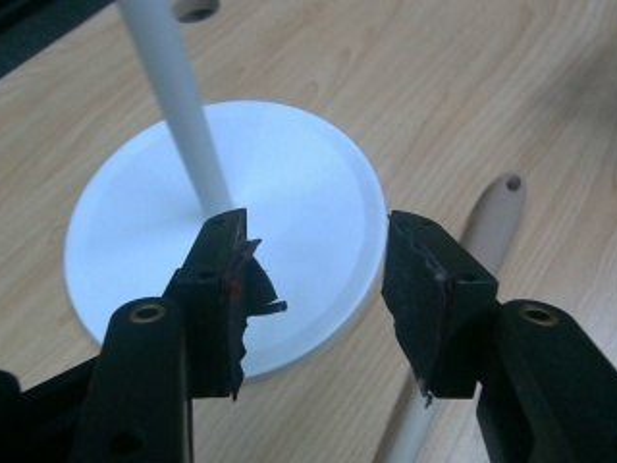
Question: camera to point x=105, y=76 distance pls
Use centimetres.
Answer: ~36.5 cm.

Question: I'd like the distance from the camera to point x=500, y=245. Use centimetres.
Answer: ~25.2 cm.

Question: Which is nearer to us in this shot, point x=394, y=288 or point x=349, y=379?
Answer: Point x=394, y=288.

